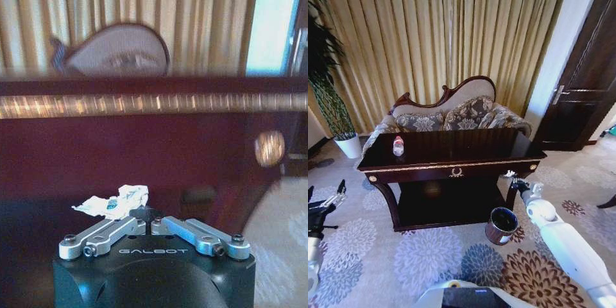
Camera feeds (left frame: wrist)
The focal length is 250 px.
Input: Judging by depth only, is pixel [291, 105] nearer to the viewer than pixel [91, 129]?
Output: No
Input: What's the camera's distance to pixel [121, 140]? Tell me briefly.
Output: Close to 30.4 centimeters.
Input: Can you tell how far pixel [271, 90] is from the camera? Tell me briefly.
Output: The depth is 32.4 centimeters.
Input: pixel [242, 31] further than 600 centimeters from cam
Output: No
